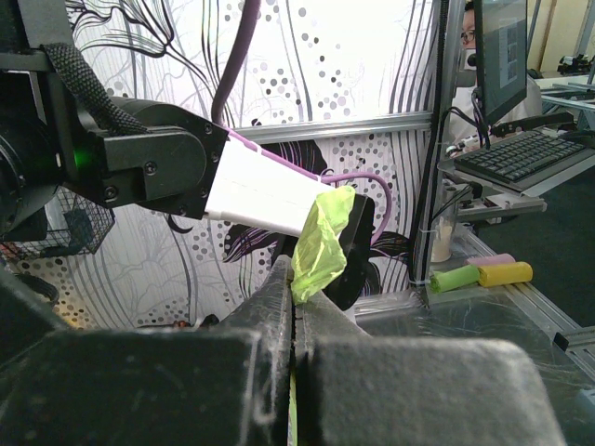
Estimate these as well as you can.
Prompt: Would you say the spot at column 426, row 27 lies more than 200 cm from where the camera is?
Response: No.

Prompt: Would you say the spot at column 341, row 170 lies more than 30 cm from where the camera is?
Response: Yes.

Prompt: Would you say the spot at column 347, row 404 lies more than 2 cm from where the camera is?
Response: Yes.

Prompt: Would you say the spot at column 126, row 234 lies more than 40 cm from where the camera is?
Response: Yes.

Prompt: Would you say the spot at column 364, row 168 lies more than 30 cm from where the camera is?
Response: Yes.

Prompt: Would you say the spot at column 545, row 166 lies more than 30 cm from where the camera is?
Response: Yes.

